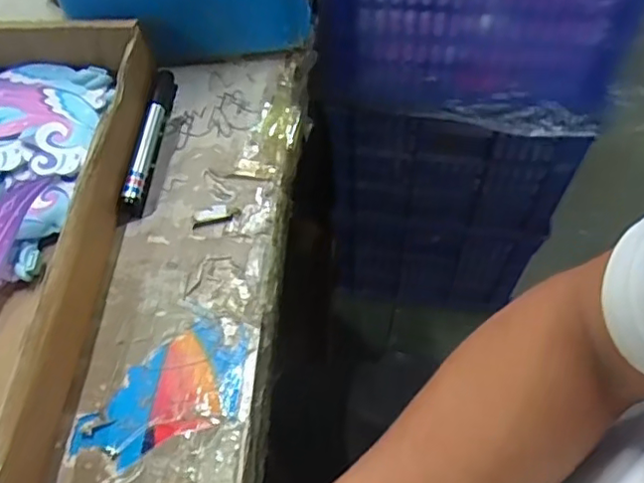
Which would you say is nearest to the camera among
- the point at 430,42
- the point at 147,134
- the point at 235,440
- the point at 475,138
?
the point at 235,440

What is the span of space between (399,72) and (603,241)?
765 millimetres

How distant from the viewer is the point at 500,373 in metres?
0.300

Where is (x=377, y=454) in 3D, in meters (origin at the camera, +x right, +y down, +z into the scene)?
(0.026, 0.099, 0.283)

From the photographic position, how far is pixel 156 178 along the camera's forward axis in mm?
463

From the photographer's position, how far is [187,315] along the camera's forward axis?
40.2cm

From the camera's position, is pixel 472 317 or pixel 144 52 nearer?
pixel 144 52

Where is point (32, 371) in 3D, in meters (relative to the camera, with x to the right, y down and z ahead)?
(-0.162, 0.072, 0.341)

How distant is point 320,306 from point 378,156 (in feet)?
1.184

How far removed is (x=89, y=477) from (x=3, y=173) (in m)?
0.234

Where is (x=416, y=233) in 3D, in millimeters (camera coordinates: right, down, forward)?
(154, -14, 990)

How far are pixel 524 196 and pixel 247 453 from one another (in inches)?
25.52

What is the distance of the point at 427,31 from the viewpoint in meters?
0.656

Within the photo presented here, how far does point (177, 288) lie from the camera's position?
1.356 ft

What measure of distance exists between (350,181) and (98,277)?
527 mm

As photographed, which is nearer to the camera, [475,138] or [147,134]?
[147,134]

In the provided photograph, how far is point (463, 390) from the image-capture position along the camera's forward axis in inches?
11.82

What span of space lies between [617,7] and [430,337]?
0.701 meters

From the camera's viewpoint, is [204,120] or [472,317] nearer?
[204,120]

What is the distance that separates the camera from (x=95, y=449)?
361 millimetres

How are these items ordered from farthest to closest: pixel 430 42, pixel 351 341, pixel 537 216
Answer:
pixel 351 341 > pixel 537 216 > pixel 430 42

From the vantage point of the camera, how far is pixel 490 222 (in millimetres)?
922

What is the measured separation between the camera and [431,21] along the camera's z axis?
64.5 cm
